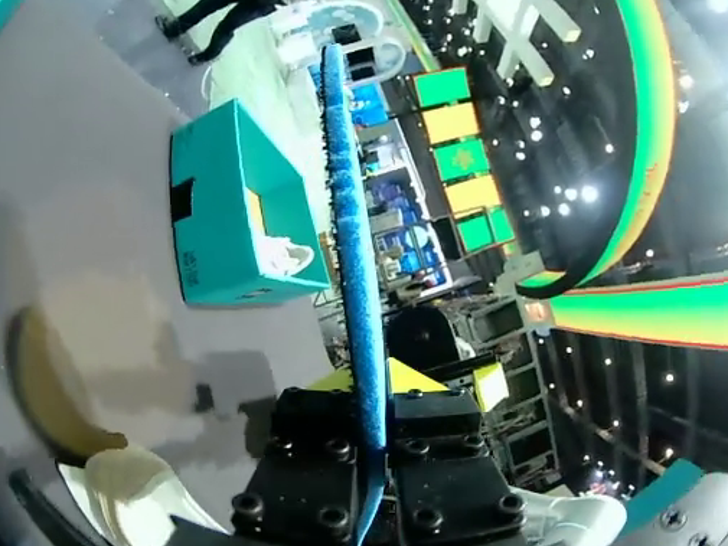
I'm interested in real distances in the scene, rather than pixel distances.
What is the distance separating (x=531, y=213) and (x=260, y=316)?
6.823 meters

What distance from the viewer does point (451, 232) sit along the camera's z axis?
288.5cm

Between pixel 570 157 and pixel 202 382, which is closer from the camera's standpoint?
pixel 202 382

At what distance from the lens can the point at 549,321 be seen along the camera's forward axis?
537.2cm

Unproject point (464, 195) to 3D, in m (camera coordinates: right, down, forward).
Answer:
(2.269, -1.750, 6.474)

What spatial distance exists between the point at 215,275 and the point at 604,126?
5488 millimetres

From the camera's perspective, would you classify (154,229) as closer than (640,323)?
Yes

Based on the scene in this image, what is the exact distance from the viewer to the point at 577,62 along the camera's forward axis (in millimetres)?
3234

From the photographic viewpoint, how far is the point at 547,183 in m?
5.241

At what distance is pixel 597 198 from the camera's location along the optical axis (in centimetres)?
400.1

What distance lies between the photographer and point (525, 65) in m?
4.202

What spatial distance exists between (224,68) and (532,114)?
5.694 m

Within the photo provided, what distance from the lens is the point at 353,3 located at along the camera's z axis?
12.583 feet

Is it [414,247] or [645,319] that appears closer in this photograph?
[645,319]

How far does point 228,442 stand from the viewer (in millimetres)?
364

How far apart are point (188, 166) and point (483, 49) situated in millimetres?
7654

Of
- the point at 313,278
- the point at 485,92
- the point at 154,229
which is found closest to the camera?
the point at 154,229

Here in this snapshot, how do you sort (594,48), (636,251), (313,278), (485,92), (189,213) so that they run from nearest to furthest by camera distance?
(189,213) < (313,278) < (594,48) < (636,251) < (485,92)

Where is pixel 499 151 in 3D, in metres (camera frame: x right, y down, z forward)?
(3.201, -2.866, 6.341)

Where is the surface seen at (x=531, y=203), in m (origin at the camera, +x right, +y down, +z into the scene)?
(3.694, -1.500, 5.916)

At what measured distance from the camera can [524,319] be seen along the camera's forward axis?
2.162 metres

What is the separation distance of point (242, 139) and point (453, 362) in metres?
0.519

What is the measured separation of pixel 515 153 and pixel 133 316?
23.624 ft
